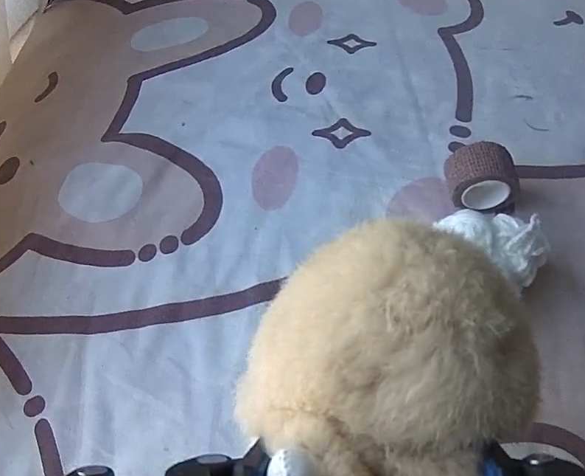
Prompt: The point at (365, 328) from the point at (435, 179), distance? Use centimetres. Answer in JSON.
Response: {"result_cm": 24.8}

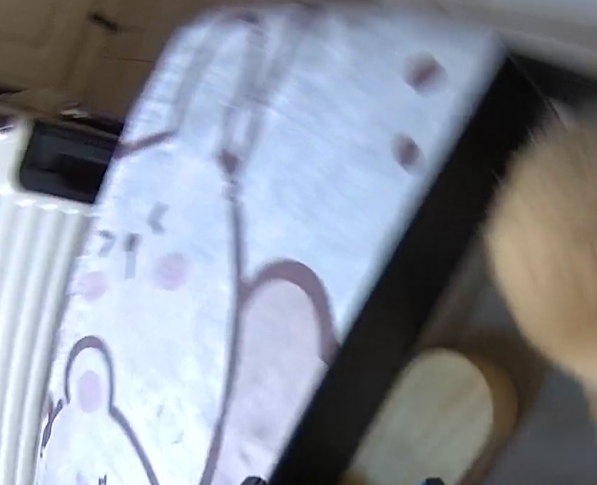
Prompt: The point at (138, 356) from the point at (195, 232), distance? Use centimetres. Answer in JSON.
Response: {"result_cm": 11.4}

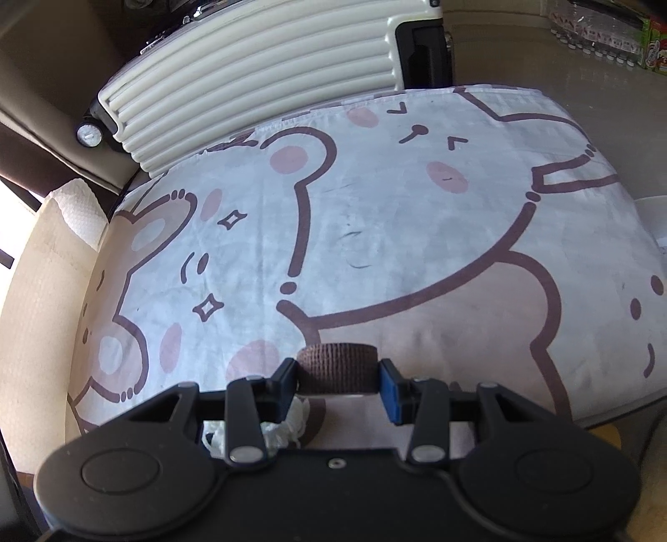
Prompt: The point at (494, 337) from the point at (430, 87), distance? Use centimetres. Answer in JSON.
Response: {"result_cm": 33.9}

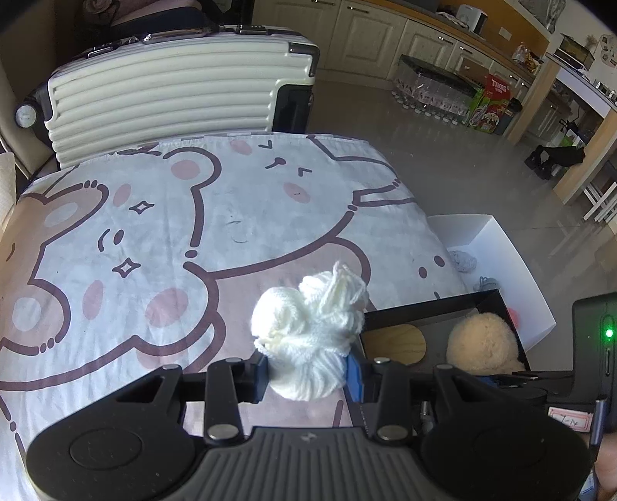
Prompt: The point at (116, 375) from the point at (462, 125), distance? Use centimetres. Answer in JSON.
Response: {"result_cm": 173.9}

